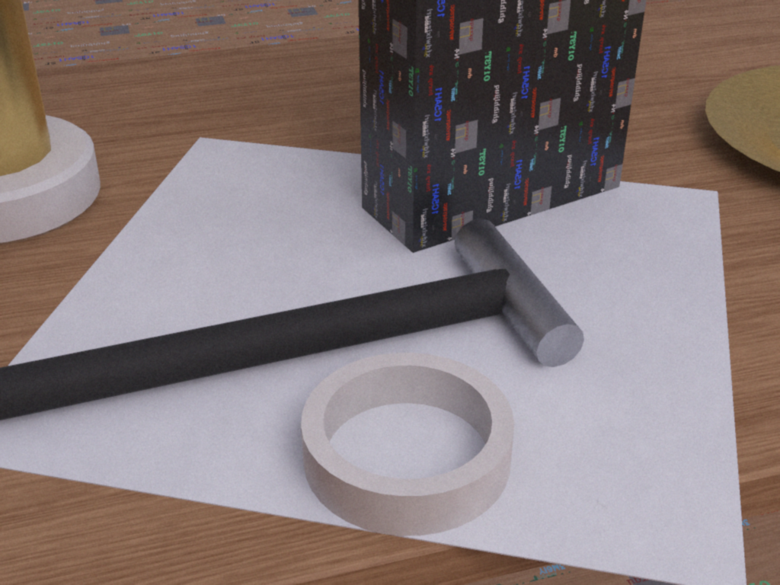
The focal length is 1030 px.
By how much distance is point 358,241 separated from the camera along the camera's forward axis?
2.081ft

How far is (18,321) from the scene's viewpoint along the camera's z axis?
1.862ft

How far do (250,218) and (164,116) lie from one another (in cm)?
17.2

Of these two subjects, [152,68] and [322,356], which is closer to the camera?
[322,356]

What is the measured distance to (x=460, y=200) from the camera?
0.62 meters

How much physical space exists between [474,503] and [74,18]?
2.96m

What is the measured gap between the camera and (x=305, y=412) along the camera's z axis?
0.47 meters

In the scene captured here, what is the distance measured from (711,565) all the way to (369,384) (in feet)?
0.57

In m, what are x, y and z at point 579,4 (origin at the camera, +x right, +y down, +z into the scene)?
(0.108, -0.165, 0.591)

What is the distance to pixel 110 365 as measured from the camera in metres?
0.50

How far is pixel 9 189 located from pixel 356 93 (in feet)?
0.98

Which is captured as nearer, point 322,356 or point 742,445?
point 742,445

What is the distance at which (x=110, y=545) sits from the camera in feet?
1.43

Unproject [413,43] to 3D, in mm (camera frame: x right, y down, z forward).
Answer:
(13, -132, 548)

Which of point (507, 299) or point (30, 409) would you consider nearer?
point (30, 409)

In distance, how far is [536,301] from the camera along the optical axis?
1.759 ft

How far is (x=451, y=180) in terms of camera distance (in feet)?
2.00
